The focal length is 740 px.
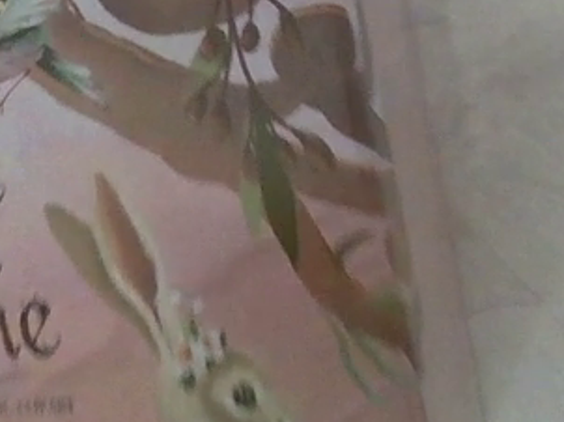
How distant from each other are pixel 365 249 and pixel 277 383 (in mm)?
27

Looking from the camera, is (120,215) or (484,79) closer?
(120,215)

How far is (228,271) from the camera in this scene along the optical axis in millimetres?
118

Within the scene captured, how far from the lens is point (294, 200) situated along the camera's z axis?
11.2 centimetres

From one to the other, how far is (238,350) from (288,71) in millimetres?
45

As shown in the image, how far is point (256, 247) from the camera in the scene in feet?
0.379

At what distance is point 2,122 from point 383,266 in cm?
7.0

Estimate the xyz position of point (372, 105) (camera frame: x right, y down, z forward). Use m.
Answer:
(0.013, -0.016, 0.110)

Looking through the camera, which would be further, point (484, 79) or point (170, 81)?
point (484, 79)

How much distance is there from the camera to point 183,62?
0.373 feet

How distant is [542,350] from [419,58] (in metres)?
0.080

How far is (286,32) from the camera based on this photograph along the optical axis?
10.8 cm

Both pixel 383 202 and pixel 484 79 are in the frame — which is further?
pixel 484 79

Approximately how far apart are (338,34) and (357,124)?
0.013 metres

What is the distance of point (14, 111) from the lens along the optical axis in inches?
4.93

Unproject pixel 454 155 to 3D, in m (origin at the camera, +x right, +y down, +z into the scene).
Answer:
(0.043, -0.014, 0.188)

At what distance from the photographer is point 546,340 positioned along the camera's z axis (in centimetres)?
18.9

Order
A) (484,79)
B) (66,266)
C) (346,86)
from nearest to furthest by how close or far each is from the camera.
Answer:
1. (346,86)
2. (66,266)
3. (484,79)

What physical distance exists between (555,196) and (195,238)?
0.338 feet

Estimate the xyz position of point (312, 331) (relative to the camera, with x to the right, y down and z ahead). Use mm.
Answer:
(5, 19, 115)

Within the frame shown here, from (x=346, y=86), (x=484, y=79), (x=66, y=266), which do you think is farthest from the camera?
(x=484, y=79)

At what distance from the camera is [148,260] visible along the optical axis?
0.122 m

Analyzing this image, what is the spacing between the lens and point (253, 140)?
0.369ft
